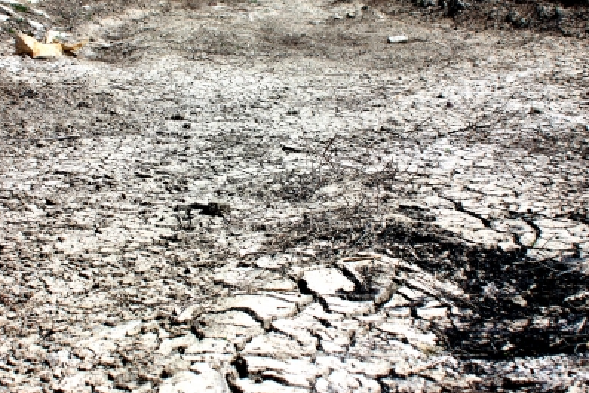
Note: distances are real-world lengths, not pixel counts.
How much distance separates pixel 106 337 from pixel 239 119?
112 inches

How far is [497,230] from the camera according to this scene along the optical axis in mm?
3150

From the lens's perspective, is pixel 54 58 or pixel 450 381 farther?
pixel 54 58

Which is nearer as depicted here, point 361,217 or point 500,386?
point 500,386

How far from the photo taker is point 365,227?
10.5ft

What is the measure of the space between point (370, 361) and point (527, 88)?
152 inches

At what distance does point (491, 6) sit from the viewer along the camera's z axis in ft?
29.1

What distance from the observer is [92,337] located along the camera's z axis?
243cm

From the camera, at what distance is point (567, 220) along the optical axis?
3.22 meters

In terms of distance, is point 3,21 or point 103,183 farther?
point 3,21

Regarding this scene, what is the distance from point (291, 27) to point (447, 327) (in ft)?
22.2

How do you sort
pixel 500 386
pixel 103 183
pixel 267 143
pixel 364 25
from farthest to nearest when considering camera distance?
pixel 364 25 → pixel 267 143 → pixel 103 183 → pixel 500 386

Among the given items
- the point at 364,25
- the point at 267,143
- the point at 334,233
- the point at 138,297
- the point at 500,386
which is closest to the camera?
the point at 500,386

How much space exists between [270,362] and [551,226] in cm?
156

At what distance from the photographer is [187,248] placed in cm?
310

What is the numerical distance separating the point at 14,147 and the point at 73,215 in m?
1.22

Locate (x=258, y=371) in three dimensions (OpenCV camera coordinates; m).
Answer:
(-0.12, 0.57, 2.25)

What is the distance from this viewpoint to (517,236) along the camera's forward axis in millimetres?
3093

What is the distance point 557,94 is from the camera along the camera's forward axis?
5287 mm

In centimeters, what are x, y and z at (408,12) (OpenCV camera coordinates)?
(153, -249, 926)

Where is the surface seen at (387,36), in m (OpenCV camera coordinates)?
(1.07, -1.85, 7.90)

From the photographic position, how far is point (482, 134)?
447 cm

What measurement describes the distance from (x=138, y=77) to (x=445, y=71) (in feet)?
9.13
